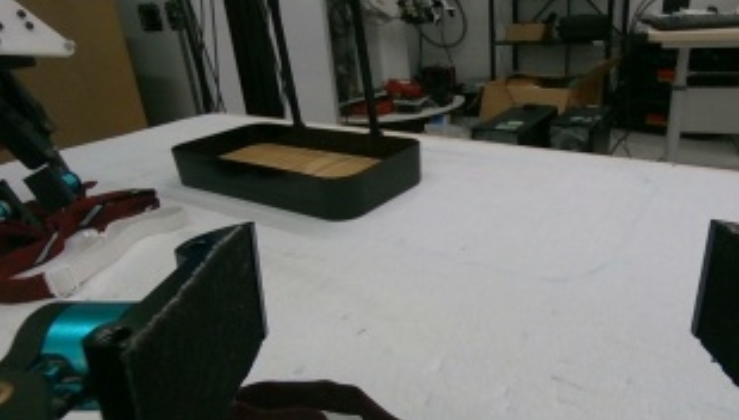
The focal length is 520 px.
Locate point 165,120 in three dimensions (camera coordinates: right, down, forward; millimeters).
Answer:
(-899, -396, 2431)

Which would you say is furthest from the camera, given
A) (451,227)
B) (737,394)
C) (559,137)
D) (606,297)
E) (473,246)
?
(559,137)

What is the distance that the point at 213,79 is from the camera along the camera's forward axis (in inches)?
65.13

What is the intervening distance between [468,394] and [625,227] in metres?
0.168

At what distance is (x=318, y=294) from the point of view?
0.864ft

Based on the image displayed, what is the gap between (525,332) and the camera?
21.3cm

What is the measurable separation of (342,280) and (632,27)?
3113mm

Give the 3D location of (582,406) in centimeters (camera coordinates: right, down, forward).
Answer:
(7.4, 6.9, 17.1)

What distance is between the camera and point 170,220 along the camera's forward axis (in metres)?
0.367

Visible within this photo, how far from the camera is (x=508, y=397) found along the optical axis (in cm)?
18.0

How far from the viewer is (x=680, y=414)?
0.161 m

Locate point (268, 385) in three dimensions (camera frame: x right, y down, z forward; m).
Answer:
(-0.035, 0.062, 0.185)

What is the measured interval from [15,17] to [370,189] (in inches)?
9.27

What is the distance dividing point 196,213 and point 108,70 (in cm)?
182.1

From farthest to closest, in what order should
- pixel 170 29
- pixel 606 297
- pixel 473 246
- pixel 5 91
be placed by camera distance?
pixel 170 29, pixel 5 91, pixel 473 246, pixel 606 297

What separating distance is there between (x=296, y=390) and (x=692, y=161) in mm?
2510

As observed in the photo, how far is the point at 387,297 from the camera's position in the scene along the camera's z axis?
25.2 centimetres

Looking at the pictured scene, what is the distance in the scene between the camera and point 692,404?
165mm

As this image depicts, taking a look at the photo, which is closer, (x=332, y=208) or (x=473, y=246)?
(x=473, y=246)

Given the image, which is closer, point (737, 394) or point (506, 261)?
point (737, 394)

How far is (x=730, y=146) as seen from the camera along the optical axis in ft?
7.692

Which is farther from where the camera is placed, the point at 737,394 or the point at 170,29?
the point at 170,29

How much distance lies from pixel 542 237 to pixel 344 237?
0.119 m
